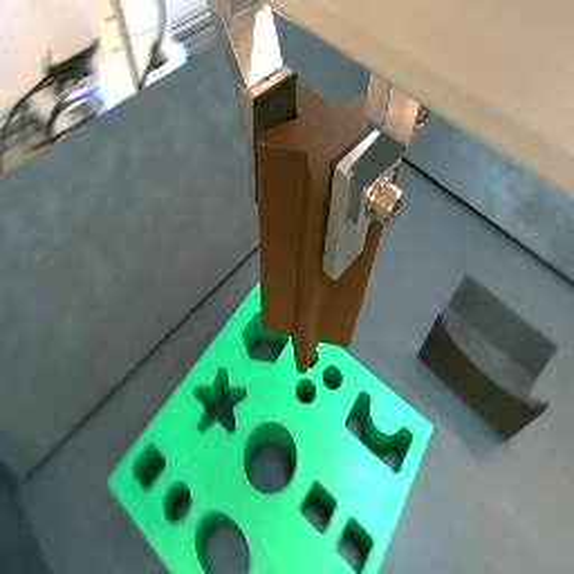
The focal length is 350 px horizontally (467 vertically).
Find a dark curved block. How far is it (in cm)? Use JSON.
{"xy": [492, 350], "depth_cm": 43.7}
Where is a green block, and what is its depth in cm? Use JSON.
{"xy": [202, 460], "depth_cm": 33.5}
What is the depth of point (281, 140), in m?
0.129
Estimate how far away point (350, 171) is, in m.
0.107
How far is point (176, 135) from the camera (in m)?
0.443
